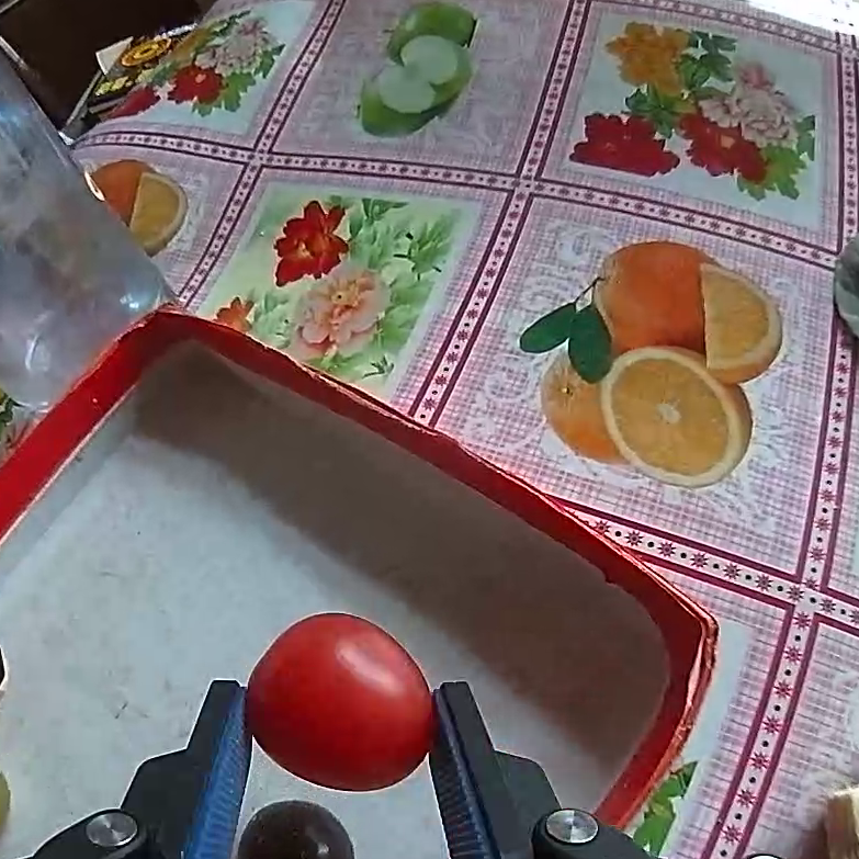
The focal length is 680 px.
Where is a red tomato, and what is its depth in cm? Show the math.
Location: (338, 700)
Edge pixels: (275, 640), (408, 774)
Apparent size = √((408 - 275)² + (774 - 640)²) = 189 px
Real size ≈ 3.3 cm
Distance from the camera = focal length × real size / apparent size = 680 × 3.3 / 189 = 11.9 cm
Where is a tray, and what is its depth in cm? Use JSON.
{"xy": [210, 492], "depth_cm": 21.3}
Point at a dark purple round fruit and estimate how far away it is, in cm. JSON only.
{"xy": [295, 854], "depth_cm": 13.6}
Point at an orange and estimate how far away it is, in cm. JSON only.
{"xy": [679, 422], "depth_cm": 17.6}
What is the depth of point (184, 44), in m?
0.30
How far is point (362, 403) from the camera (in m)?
0.17
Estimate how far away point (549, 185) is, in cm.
21.8
